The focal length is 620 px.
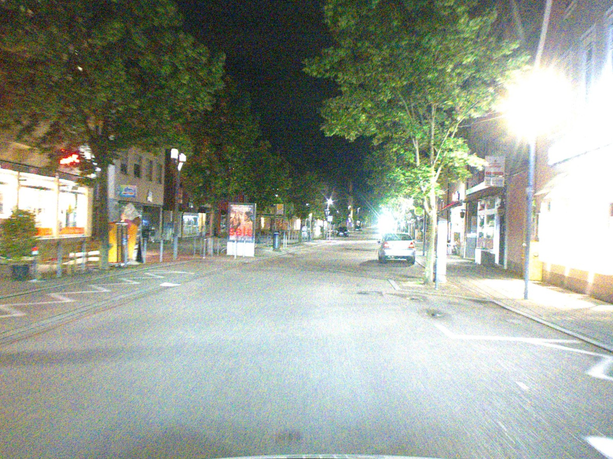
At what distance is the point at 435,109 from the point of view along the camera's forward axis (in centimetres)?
1768

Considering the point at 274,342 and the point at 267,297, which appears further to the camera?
the point at 267,297

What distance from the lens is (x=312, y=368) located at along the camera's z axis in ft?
22.6

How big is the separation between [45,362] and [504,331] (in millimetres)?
6866

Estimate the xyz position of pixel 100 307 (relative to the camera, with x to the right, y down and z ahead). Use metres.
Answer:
(-3.88, 1.40, 11.65)

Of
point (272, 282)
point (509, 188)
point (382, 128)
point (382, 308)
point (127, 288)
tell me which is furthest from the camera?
point (509, 188)

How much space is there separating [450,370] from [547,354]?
6.13ft

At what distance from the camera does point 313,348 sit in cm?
800

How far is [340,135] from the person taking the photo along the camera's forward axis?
1684 centimetres

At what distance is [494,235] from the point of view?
29262 millimetres

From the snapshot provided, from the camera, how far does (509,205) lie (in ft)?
86.6

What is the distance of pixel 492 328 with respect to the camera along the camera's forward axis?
33.8 feet

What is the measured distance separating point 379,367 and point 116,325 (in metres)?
4.40

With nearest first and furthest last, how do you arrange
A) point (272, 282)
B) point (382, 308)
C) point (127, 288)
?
point (382, 308) → point (127, 288) → point (272, 282)

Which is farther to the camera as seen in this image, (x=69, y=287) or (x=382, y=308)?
(x=69, y=287)

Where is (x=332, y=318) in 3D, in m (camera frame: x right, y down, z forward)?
(0.45, 1.47, 10.73)

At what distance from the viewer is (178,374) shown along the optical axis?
6463mm

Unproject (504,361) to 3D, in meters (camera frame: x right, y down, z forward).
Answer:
(2.42, 1.54, 7.56)

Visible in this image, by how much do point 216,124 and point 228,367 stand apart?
2434 cm

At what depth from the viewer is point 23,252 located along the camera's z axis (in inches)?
580

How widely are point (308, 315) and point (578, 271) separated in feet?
30.4

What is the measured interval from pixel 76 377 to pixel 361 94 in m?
12.0

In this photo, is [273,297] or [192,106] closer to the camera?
[273,297]
